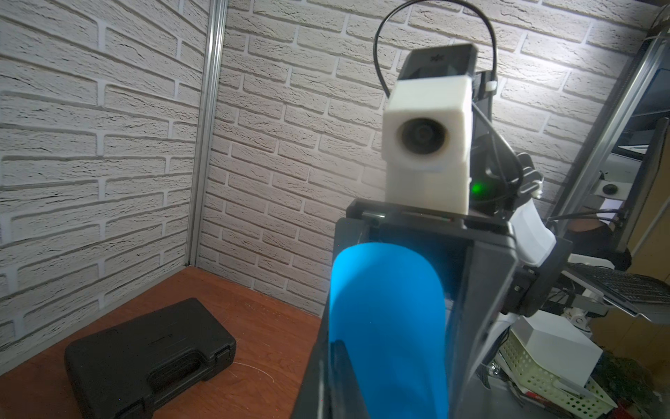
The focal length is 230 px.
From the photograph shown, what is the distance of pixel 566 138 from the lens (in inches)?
22.83

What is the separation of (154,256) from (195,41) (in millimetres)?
586

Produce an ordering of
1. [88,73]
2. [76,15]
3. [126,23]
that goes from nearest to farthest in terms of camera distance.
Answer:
[76,15]
[88,73]
[126,23]

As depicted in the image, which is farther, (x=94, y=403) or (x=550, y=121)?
(x=550, y=121)

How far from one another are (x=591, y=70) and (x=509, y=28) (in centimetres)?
20.5

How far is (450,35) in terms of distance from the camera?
1.867 ft

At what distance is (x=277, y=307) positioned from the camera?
2.444ft

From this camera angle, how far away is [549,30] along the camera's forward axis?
53.4 cm

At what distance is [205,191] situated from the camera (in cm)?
80.4

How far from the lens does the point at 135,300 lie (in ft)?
2.057

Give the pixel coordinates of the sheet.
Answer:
(388, 326)

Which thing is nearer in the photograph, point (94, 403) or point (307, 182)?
point (94, 403)

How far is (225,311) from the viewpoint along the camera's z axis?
66.9cm

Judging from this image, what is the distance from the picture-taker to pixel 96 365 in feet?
1.311

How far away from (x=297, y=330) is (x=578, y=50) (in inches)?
37.30

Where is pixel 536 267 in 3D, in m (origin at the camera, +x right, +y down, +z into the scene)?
(0.312, 0.072, 0.355)

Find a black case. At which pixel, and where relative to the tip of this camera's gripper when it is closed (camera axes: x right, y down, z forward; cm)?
(145,355), offset (-34.2, 19.2, 34.0)

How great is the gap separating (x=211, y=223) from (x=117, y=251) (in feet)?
0.880

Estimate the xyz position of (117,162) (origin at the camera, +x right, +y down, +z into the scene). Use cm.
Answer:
(-48.1, -11.5, 53.3)
